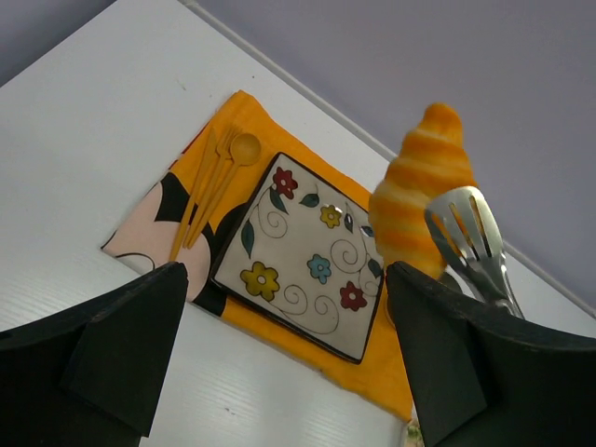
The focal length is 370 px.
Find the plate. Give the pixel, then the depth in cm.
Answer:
[312,256], 46.3 cm

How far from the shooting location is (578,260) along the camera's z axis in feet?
2.420

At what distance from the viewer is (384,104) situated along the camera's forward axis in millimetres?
603

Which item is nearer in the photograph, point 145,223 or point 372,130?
point 145,223

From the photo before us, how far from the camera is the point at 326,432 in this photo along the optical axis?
40.1 cm

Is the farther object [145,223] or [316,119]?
[316,119]

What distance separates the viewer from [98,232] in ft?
1.172

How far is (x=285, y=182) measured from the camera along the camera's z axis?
47.9 centimetres

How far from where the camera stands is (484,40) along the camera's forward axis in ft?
1.565

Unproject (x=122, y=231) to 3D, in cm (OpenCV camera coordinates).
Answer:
(-17.9, 0.3, 36.4)

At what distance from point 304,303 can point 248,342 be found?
0.080m

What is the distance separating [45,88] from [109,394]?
0.416 metres

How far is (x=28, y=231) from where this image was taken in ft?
1.077

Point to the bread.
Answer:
[419,191]

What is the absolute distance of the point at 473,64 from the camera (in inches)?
19.93

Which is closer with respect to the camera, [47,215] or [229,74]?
[47,215]

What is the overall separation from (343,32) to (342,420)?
1.709 ft

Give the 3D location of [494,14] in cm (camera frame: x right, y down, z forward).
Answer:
(24.2, -26.8, 45.0)

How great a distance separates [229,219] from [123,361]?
0.338m
